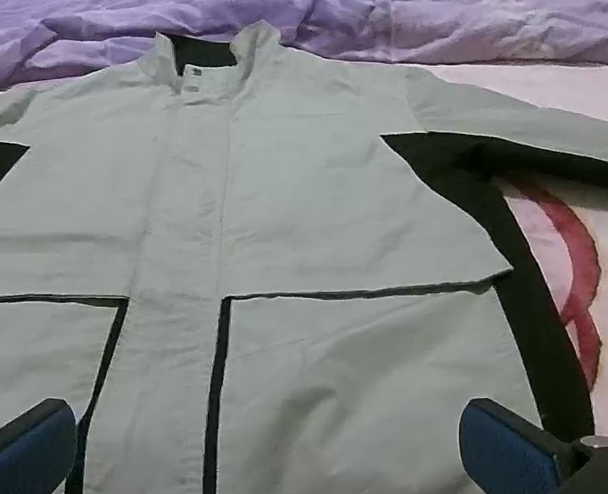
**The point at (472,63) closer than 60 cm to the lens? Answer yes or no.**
No

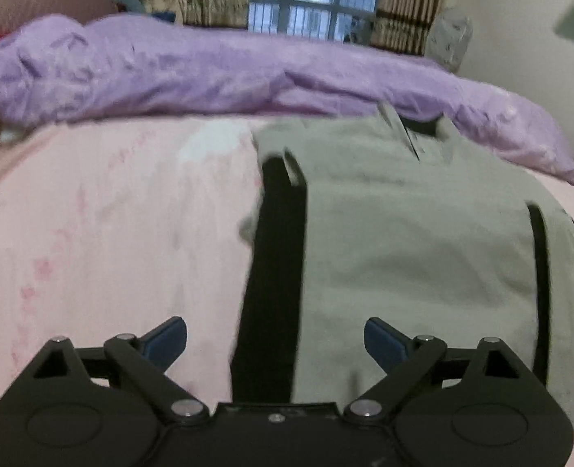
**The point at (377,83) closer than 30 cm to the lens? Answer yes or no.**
No

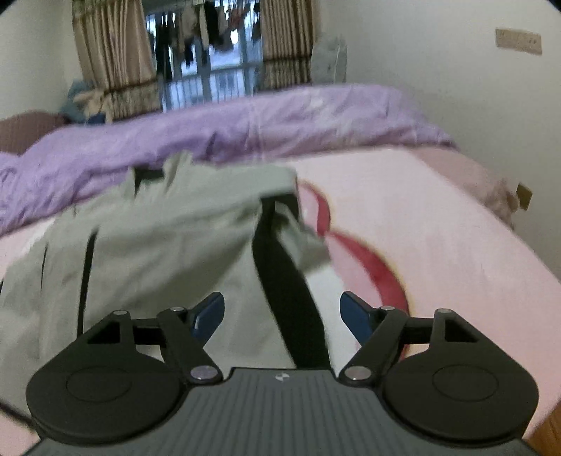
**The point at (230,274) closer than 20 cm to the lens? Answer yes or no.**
No

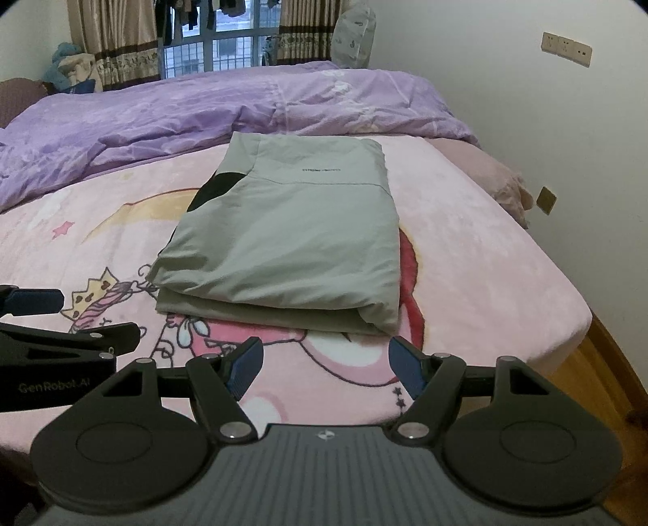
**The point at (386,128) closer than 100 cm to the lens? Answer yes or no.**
Yes

